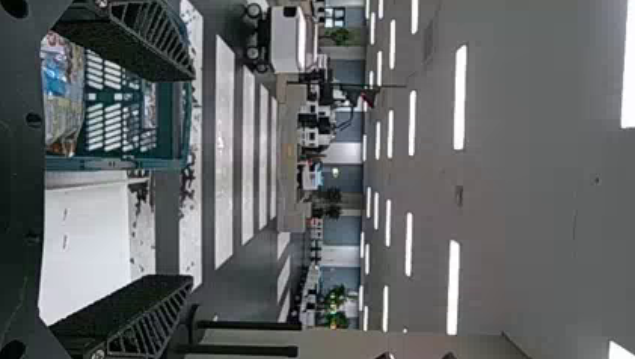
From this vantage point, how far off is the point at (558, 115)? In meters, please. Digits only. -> 2.25
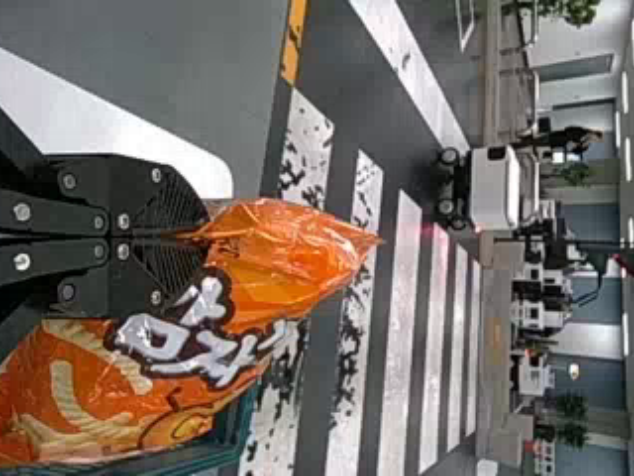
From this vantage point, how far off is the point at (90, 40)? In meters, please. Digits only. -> 1.24
